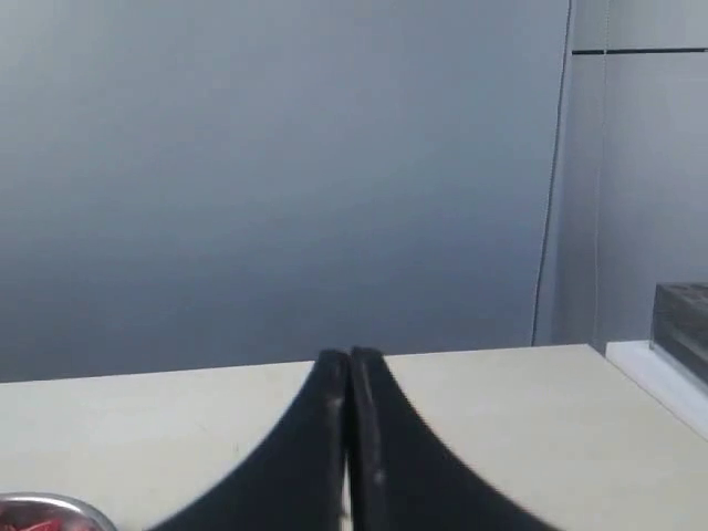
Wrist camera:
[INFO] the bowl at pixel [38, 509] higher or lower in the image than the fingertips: lower
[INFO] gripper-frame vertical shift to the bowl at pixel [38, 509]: 262 mm down
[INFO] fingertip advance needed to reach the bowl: 220 mm
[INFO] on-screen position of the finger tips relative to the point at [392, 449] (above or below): above
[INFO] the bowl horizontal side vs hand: left
